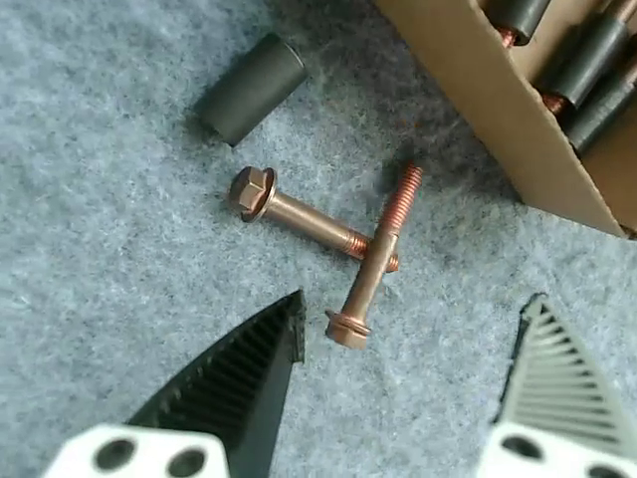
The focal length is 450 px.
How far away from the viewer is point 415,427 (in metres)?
0.225

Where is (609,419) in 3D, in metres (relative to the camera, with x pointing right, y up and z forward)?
(0.049, -0.031, 0.076)

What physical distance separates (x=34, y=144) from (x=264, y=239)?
7.9 centimetres

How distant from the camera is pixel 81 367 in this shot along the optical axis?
162 millimetres

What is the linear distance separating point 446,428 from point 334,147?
0.516 feet

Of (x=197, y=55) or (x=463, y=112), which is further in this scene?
(x=463, y=112)

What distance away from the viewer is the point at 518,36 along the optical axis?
163mm

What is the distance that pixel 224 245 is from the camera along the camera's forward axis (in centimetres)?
16.6

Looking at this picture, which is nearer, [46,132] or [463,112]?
[46,132]

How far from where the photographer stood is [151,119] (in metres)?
0.146

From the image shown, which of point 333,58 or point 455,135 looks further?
point 455,135

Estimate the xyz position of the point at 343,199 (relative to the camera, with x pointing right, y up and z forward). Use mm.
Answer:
(10, 16, 176)

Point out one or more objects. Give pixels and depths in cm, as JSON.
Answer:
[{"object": "loose sleeve", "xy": [250, 88], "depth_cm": 13.9}]

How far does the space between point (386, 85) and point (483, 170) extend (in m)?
0.059

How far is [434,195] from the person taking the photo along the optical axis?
18.9 centimetres

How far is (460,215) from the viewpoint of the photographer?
197 millimetres

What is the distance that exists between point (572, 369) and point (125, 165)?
13.7cm

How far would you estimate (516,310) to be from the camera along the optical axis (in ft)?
0.733
